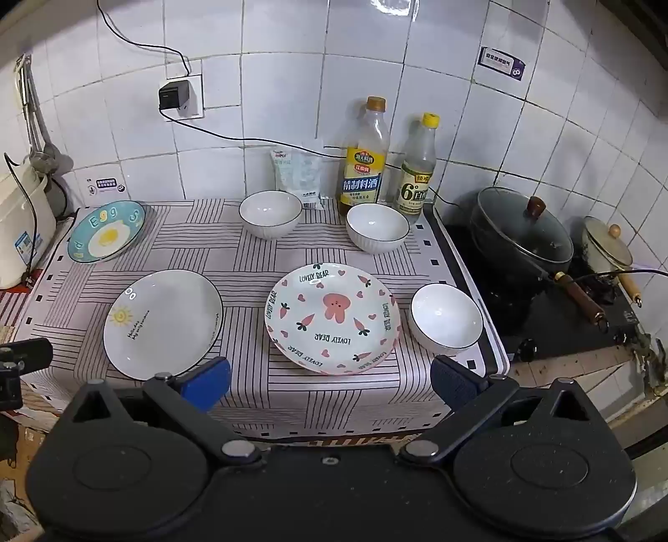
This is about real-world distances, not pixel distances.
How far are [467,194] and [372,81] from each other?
381 mm

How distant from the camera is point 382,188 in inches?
26.61

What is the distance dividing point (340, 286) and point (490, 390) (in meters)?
0.428

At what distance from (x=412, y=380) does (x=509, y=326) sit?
30.9cm

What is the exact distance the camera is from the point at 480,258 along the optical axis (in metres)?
0.608

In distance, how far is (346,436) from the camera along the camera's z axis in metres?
0.562

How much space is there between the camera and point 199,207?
24.80 inches

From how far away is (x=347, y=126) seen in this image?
1.827 feet

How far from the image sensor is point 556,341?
576 mm

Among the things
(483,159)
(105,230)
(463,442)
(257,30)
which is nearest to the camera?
(463,442)

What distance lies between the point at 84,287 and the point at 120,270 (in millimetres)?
87

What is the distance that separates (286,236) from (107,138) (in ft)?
1.552

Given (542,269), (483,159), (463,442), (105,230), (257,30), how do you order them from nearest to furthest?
1. (463,442)
2. (257,30)
3. (542,269)
4. (105,230)
5. (483,159)

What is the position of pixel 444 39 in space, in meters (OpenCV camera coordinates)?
(0.214, -0.465, 0.404)

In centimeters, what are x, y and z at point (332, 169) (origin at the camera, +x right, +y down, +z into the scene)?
(0.7, -25.9, 63.5)

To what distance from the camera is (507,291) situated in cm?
59.2

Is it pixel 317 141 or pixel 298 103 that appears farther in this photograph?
pixel 317 141

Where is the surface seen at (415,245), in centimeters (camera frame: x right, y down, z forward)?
(17.6, -8.8, 61.0)

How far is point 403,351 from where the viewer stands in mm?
444

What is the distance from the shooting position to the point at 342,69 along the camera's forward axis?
45.8 cm

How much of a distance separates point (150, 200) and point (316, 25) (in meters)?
0.536

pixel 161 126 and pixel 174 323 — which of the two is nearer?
pixel 174 323

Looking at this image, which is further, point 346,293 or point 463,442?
point 346,293
